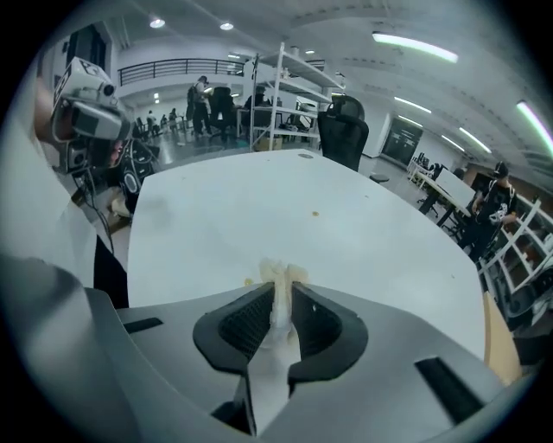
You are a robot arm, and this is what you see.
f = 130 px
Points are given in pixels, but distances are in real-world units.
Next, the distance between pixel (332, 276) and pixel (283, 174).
~25.3 cm.
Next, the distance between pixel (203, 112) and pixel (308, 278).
~380.6 cm.
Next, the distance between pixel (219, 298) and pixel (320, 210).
~19.3 cm.
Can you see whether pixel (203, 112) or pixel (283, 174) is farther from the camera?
Pixel (203, 112).
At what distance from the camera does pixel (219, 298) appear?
~11.6 cm.
